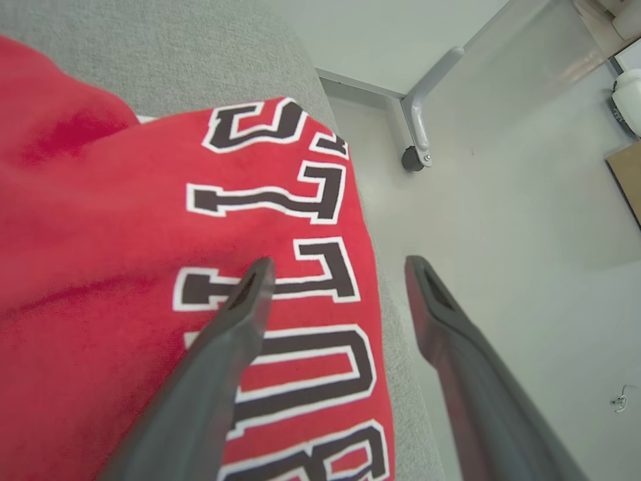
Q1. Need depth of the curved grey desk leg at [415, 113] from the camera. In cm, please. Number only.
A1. 88.3

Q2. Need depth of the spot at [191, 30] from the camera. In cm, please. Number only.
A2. 21.5

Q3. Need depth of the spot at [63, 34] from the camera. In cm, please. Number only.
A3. 16.4

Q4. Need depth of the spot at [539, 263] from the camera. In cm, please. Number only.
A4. 105.2

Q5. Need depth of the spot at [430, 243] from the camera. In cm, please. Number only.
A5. 84.6

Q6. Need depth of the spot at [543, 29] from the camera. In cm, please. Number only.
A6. 194.4

